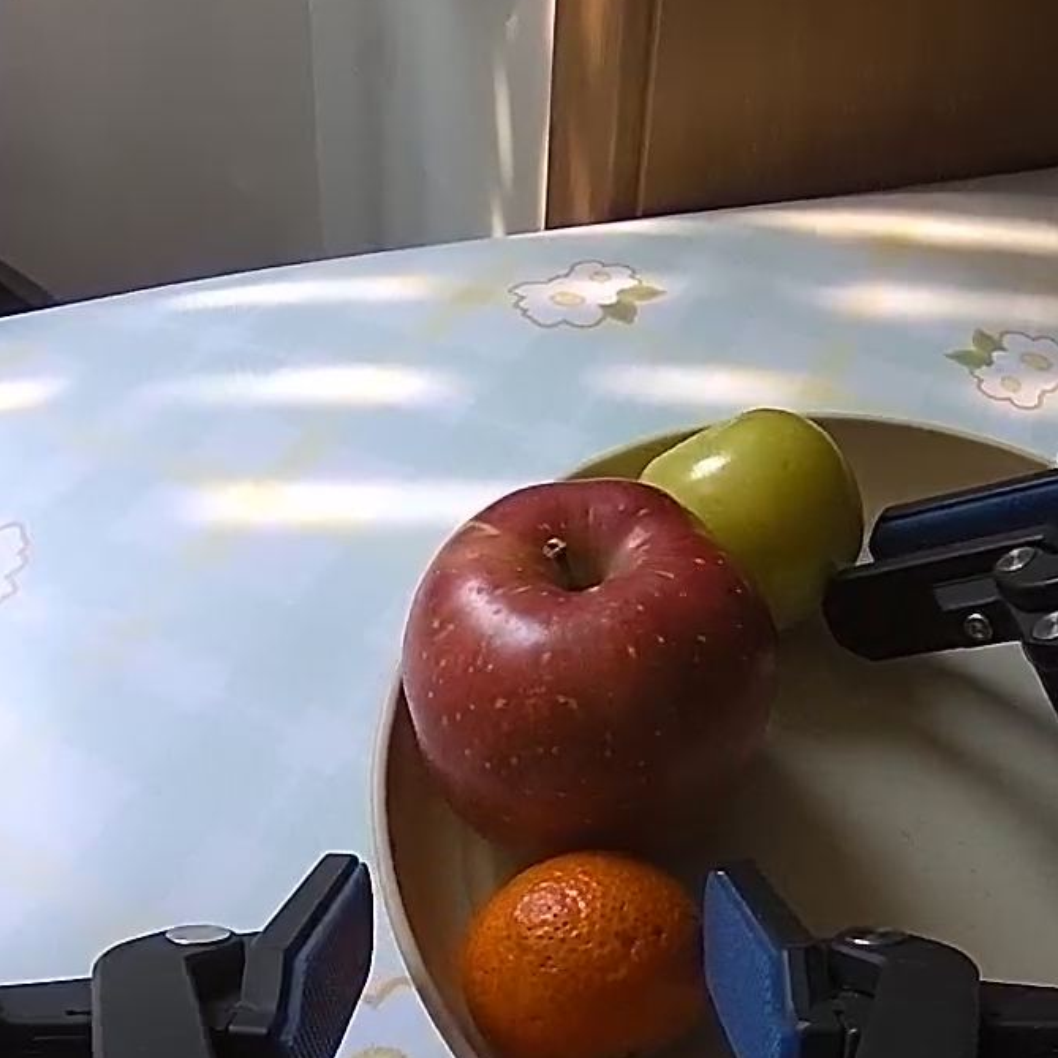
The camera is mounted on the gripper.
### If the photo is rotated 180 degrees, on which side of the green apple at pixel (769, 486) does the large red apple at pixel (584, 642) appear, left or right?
right

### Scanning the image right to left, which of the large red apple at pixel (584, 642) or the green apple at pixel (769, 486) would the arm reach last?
the large red apple

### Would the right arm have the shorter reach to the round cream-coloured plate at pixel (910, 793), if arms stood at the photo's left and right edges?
yes

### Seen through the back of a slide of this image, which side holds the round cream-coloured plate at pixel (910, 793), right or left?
left

